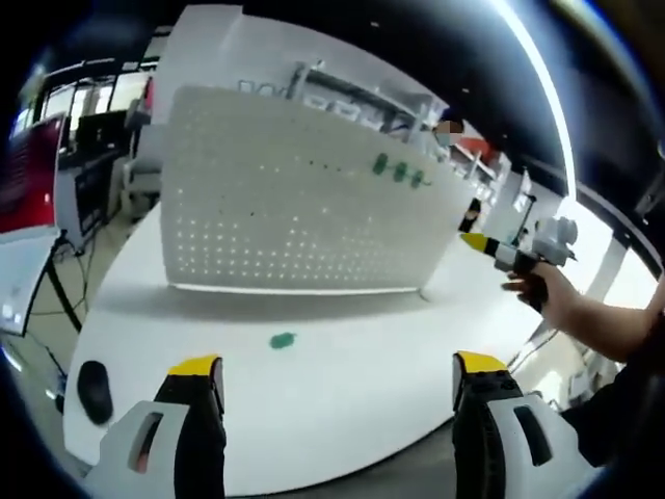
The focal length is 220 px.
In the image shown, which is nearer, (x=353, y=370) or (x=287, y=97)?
(x=353, y=370)

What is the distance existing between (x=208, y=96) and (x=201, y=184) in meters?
0.140

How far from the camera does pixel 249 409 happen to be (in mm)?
238

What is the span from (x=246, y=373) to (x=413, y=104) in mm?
3435

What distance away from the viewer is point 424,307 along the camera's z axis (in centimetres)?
60.8

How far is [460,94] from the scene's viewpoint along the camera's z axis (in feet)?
7.548

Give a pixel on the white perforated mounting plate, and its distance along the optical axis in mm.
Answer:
(301, 198), 370 mm

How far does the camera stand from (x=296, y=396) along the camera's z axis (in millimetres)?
282

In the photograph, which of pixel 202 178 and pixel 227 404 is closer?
pixel 227 404

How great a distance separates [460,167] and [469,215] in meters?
1.730

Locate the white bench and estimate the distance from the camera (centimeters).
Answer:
(343,400), 29.9 centimeters

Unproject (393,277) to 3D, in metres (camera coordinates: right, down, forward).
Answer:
(0.158, 0.062, 0.591)

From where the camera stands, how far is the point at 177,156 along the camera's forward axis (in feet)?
0.807

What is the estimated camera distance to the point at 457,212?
0.552 metres

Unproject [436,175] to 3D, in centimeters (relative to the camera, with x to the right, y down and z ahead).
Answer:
(23.3, -18.2, 44.8)

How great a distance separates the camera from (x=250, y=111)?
0.842 ft

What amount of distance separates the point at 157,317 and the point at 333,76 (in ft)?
7.907

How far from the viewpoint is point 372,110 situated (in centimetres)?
251.8

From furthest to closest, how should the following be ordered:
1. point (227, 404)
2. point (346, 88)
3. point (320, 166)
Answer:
point (346, 88)
point (320, 166)
point (227, 404)
